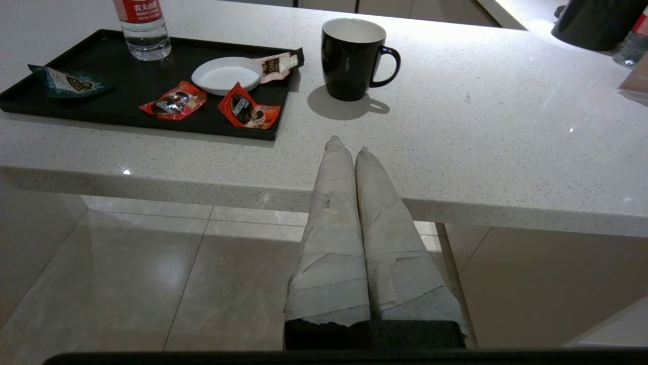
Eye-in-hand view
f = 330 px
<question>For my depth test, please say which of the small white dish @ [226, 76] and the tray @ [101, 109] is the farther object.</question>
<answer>It's the small white dish.</answer>
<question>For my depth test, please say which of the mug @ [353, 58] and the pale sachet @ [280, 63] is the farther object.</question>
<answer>It's the pale sachet.</answer>
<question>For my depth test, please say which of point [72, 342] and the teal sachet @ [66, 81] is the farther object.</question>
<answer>It's point [72, 342].</answer>
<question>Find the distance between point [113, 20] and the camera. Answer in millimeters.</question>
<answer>Roughly 547 millimeters from the viewpoint.</answer>
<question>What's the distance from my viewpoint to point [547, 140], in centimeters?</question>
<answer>I'd estimate 44.2 centimeters.</answer>
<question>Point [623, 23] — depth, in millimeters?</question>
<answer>Looks like 641 millimeters.</answer>
